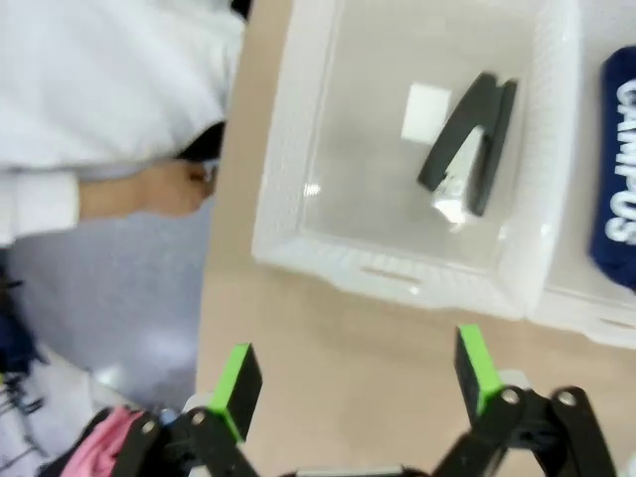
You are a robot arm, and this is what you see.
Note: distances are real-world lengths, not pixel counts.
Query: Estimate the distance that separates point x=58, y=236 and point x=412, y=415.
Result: Approx. 204.0 centimetres
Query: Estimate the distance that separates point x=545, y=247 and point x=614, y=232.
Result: Approx. 11.0 centimetres
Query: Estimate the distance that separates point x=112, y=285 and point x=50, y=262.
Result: Approx. 57.9 centimetres
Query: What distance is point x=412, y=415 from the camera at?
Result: Approx. 34.9 centimetres
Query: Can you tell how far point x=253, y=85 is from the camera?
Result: Approx. 32.6 centimetres
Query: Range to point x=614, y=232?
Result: Approx. 24.8 centimetres
